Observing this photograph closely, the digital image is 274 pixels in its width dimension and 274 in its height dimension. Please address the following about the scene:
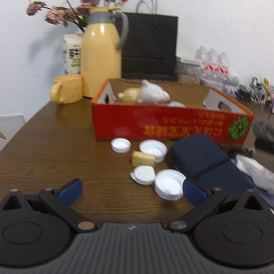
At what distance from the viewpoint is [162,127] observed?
0.872 ft

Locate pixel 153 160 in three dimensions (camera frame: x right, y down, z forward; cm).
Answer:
(2.2, 3.1, 21.1)

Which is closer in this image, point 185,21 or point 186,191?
point 186,191

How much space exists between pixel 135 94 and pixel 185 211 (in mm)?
291

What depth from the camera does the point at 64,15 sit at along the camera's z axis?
40.2cm

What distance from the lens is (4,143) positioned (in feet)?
2.700

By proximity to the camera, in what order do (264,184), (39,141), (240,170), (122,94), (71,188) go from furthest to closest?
(122,94) → (39,141) → (240,170) → (264,184) → (71,188)

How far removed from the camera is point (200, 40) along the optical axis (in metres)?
0.622

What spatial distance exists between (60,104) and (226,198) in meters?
0.472

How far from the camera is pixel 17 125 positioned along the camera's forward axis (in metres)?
0.772

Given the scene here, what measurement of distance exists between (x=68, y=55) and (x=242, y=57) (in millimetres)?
873

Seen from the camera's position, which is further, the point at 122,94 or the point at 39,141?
the point at 122,94

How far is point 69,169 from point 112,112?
110 mm

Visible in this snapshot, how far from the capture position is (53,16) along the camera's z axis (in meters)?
0.346

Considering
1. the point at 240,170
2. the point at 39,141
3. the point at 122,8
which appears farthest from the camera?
the point at 122,8

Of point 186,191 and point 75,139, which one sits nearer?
point 186,191

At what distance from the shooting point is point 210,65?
0.645 metres

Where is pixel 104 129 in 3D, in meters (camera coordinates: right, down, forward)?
(-0.055, -0.013, 0.263)

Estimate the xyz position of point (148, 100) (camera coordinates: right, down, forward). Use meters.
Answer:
(0.023, -0.075, 0.316)

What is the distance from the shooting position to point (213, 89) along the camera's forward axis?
0.431m

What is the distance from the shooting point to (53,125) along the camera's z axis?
0.326 meters

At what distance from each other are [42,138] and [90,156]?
126mm

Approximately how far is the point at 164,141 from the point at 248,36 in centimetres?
88.3
